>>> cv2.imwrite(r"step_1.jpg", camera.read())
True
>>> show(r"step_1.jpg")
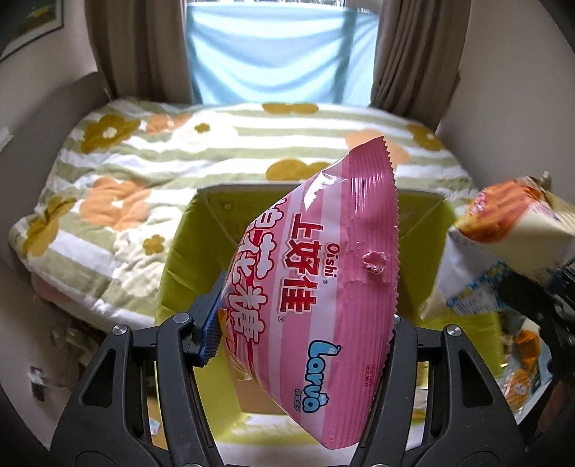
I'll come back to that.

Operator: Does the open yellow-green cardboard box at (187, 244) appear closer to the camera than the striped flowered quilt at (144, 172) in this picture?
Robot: Yes.
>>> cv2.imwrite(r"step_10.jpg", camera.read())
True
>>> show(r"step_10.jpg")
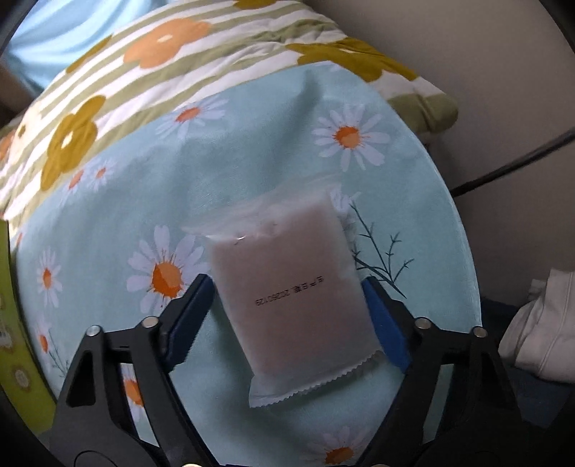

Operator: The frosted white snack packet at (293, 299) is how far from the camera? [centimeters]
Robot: 8.7
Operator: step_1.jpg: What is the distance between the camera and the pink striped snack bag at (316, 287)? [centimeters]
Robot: 7.7
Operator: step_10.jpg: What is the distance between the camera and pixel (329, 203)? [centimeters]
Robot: 9.6
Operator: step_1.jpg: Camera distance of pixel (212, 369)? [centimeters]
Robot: 17.6
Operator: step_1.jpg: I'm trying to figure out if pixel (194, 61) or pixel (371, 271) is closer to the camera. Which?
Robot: pixel (371, 271)
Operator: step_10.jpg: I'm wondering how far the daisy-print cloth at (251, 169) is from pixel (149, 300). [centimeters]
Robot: 9.9
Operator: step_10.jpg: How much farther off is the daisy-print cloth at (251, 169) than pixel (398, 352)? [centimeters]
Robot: 6.3
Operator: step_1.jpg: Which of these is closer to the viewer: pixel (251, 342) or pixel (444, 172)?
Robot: pixel (251, 342)
